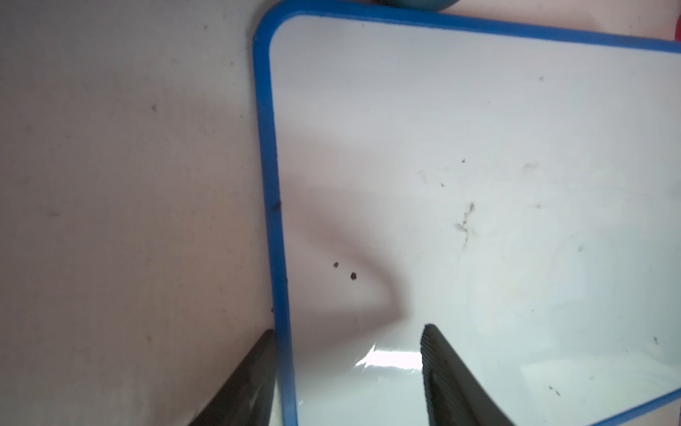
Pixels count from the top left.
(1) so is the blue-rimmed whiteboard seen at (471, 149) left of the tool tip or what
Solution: no
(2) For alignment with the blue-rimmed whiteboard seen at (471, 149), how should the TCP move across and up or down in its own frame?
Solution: Move 61mm right and 61mm up.
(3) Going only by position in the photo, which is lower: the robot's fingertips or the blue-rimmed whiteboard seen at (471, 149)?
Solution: In the photo, the robot's fingertips appear lower than the blue-rimmed whiteboard seen at (471, 149).
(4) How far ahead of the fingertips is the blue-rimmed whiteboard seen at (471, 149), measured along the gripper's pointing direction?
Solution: About 48mm along the axis.
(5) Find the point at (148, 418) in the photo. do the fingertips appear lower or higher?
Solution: In the photo, the fingertips appear higher than the point at (148, 418).
